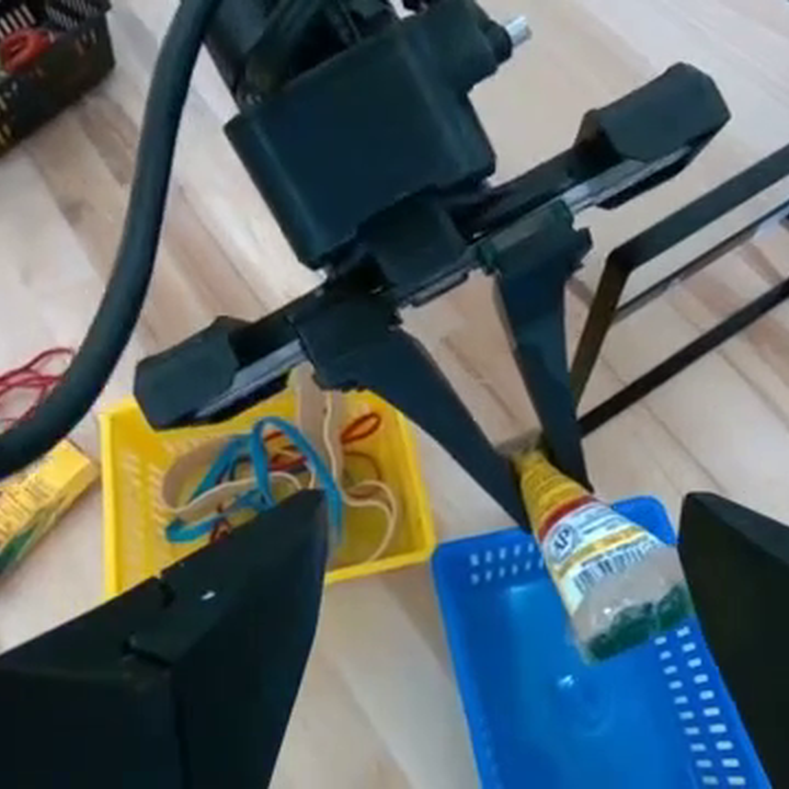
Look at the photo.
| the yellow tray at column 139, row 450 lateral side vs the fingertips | Left. |
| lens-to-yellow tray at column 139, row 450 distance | 38 cm. |
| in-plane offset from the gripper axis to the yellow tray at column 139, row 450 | Left by 17 cm; down by 10 cm. |
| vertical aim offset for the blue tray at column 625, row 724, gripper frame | Down by 21 cm. |
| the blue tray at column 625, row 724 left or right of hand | Right. |
